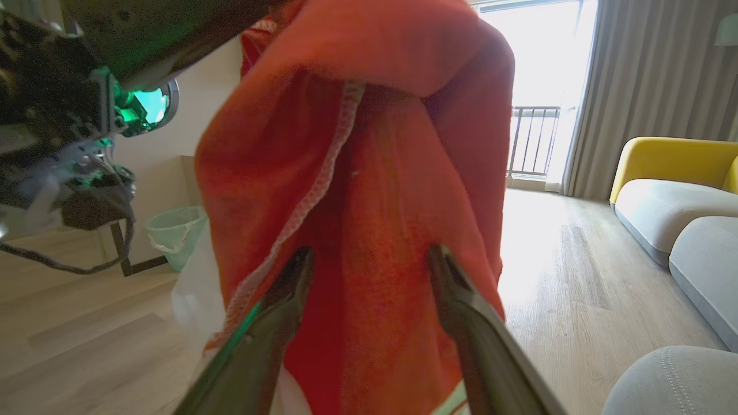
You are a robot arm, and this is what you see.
<question>distance camera the red clothing near x=375, y=144</question>
<answer>10 cm</answer>
<question>distance camera point x=610, y=67</question>
<answer>258 cm</answer>
<question>distance camera point x=680, y=133</question>
<answer>241 cm</answer>
